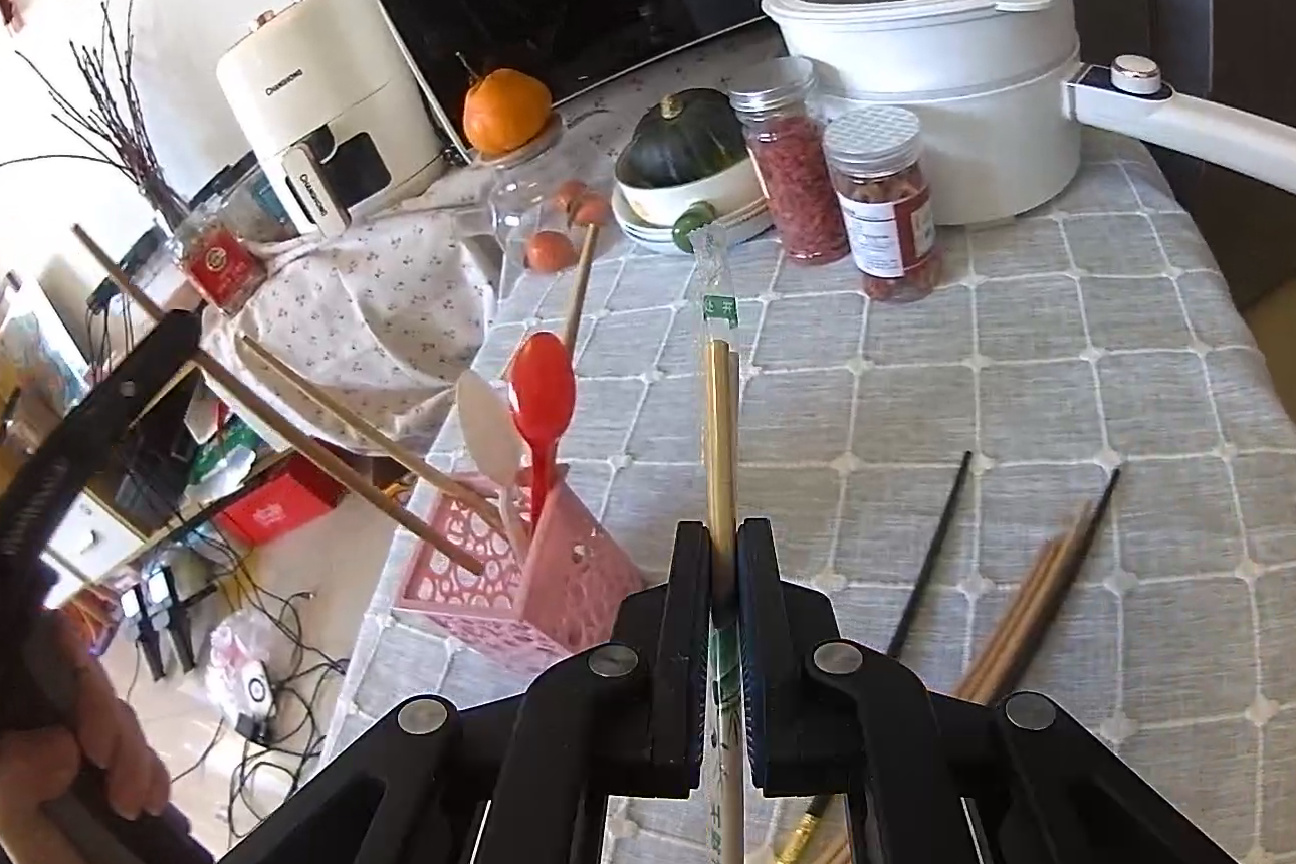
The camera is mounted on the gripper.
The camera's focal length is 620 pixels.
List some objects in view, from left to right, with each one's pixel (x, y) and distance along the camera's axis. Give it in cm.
1. beige plastic spoon: [492, 439]; 24.3 cm
2. orange pumpkin: [504, 110]; 45.0 cm
3. red plastic spoon: [542, 380]; 22.7 cm
4. pink plastic basket: [564, 600]; 24.6 cm
5. dark green pumpkin: [690, 136]; 45.6 cm
6. jar with white lid: [784, 137]; 37.6 cm
7. jar with white lid: [872, 153]; 31.9 cm

